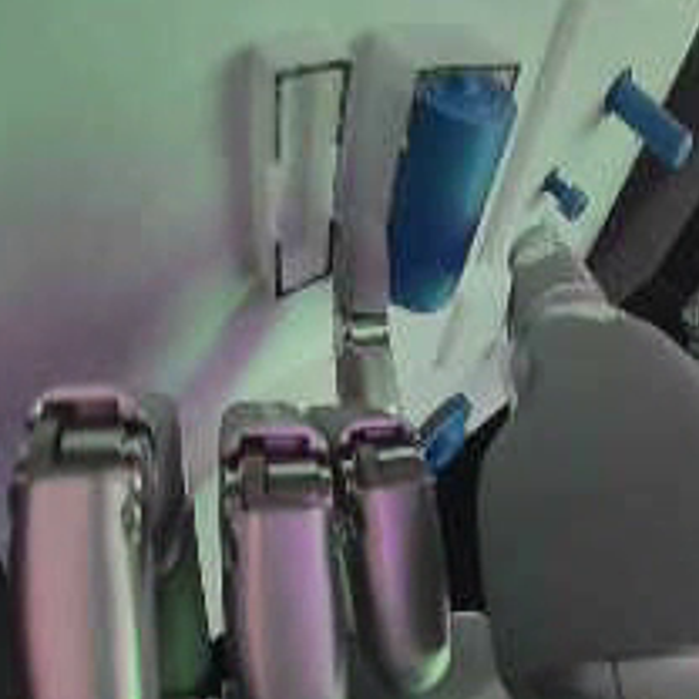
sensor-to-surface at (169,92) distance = 9 cm
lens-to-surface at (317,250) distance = 13 cm
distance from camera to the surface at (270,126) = 10 cm
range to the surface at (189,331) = 13 cm
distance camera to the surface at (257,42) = 9 cm
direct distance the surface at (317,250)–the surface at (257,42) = 5 cm
